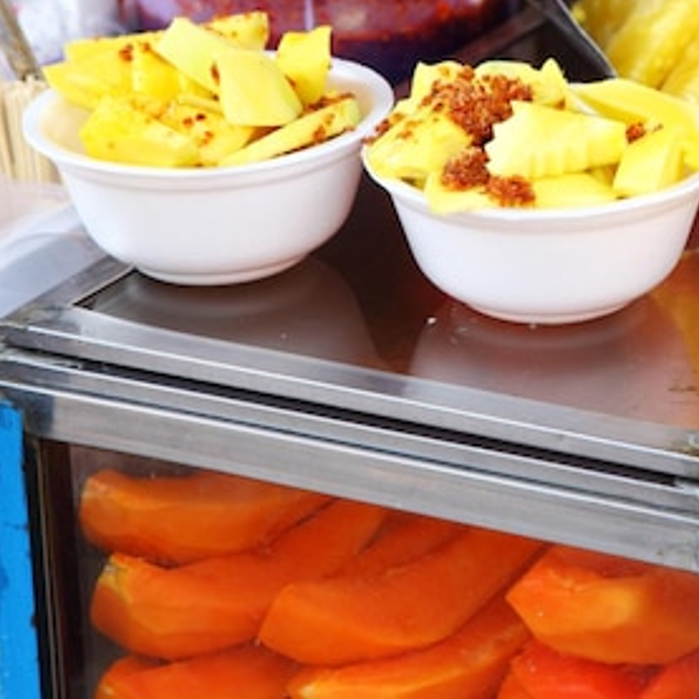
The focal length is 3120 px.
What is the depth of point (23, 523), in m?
1.248
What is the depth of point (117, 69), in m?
1.278
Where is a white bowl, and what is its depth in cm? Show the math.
Location: (556, 248)
Edges: (420, 266), (690, 228)
Apparent size = √((690 - 420)² + (266 - 228)²) = 273 px
Actual size ≈ 10.7 cm
Depth = focal length · actual size / apparent size = 3120 · 10.7 / 273 = 122.3 cm
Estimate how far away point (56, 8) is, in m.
1.596
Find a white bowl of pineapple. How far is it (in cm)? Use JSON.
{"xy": [543, 185], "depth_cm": 120.0}
